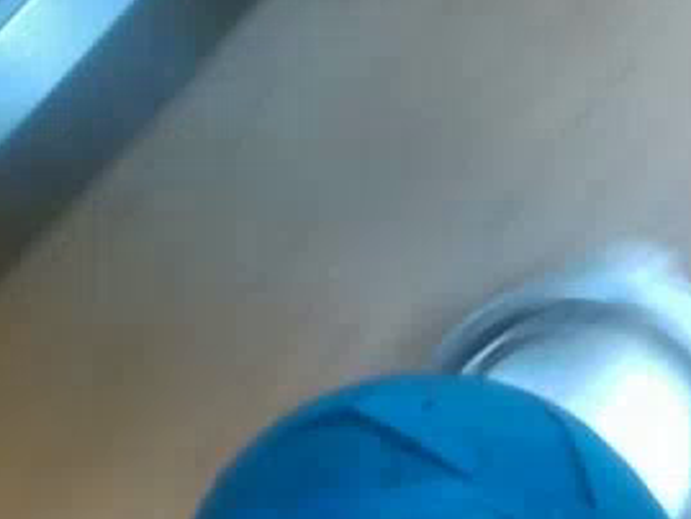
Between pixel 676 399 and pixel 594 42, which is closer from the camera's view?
pixel 676 399

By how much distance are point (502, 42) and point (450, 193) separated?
0.095 feet

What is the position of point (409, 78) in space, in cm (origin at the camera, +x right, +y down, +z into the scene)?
(1.1, -3.2, 28.3)

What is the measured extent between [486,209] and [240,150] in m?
0.045

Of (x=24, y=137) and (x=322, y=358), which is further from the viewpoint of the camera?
(x=322, y=358)

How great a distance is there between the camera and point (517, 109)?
0.282 m

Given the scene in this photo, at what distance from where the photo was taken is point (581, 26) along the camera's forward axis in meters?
0.285

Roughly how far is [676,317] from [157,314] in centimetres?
9.0

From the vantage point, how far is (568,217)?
0.279 metres

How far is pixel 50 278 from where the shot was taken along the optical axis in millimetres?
275

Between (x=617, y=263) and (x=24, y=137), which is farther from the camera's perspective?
(x=617, y=263)

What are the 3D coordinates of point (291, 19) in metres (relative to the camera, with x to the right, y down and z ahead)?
(-0.010, -0.042, 0.284)

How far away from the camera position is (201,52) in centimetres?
27.9

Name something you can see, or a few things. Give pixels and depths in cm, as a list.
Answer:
- holder (643, 412): 25.2 cm

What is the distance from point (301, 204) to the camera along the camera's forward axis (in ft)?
0.914

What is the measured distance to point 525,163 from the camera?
0.921 ft

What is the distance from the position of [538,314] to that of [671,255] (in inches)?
1.37

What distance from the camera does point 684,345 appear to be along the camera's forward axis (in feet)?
0.822
